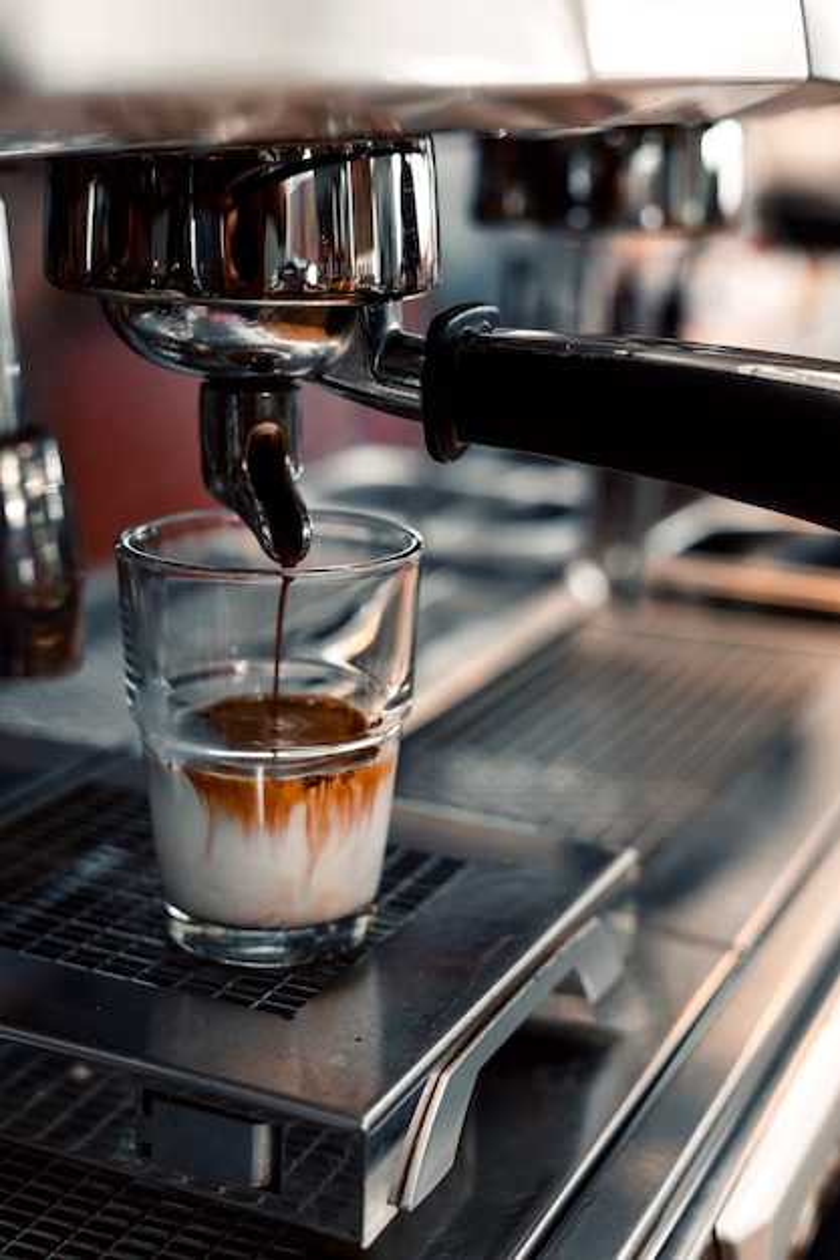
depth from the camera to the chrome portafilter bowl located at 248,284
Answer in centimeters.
around 51.6 centimeters
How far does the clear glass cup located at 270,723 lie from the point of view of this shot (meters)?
around 0.582 meters
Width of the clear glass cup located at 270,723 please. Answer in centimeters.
around 5.8 centimeters
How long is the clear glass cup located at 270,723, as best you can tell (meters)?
around 0.097 meters
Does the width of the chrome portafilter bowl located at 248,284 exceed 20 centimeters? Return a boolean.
false
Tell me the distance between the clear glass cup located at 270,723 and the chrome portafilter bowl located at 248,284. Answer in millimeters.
around 108 millimeters
